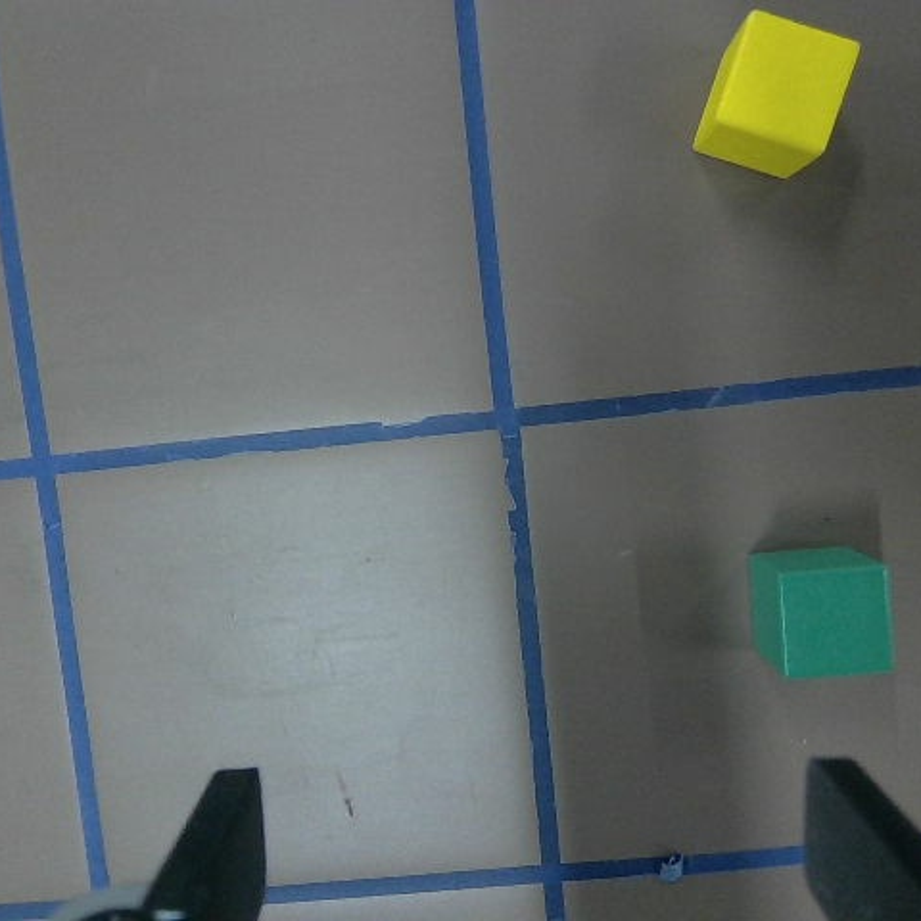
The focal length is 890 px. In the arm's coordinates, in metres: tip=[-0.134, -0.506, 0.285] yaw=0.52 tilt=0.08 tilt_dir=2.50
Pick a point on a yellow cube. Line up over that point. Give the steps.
Yellow cube: pixel (778, 93)
Spot straight below the gripper: (506, 554)
Offset right in the picture: about 0.119 m
Offset up in the picture: about 0.206 m
Picture right, in the arm's axes = (cos(yaw), sin(yaw)) = (cos(0.52), sin(0.52)) = (0.868, 0.497)
Picture up, in the arm's axes = (-sin(yaw), cos(yaw)) = (-0.497, 0.868)
Move = offset right * picture right + offset up * picture up = 0.119 * (0.868, 0.497) + 0.206 * (-0.497, 0.868) = (0.001, 0.238) m
Target = tip + move = (-0.134, -0.506) + (0.001, 0.238) = (-0.133, -0.268) m
Distance to move = sqrt(0.001^2 + 0.238^2) = 0.238 m
Lined up already (within 0.02 m)? 0.238 >= 0.02, so no
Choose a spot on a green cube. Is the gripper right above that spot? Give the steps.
Green cube: pixel (822, 611)
Spot straight below the gripper: (506, 554)
Offset right in the picture: about 0.140 m
Offset up in the picture: about -0.020 m
Picture right, in the arm's axes = (cos(yaw), sin(yaw)) = (cos(0.52), sin(0.52)) = (0.868, 0.497)
Picture up, in the arm's axes = (-sin(yaw), cos(yaw)) = (-0.497, 0.868)
Move = offset right * picture right + offset up * picture up = 0.140 * (0.868, 0.497) + (-0.020) * (-0.497, 0.868) = (0.131, 0.052) m
Target = tip + move = (-0.134, -0.506) + (0.131, 0.052) = (-0.003, -0.454) m
Distance to move = sqrt(0.131^2 + 0.052^2) = 0.141 m
Lined up (within 0.02 m)? 0.141 >= 0.02, so no
